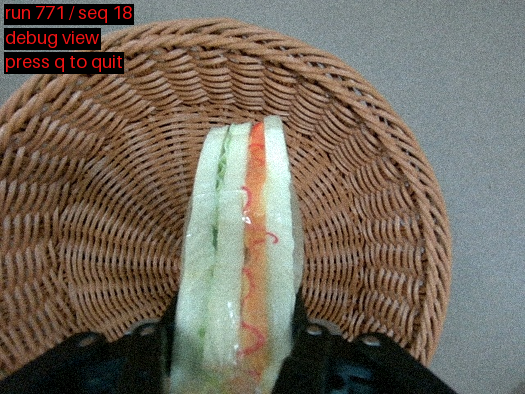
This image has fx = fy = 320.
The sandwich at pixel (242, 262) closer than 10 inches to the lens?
yes

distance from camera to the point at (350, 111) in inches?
7.0

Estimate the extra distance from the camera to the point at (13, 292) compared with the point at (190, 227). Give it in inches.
2.3

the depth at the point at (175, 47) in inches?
6.8

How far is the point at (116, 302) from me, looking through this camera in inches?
9.0

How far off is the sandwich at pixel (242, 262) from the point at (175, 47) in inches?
4.9

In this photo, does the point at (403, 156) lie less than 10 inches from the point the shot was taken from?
yes

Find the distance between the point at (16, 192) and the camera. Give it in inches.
7.5

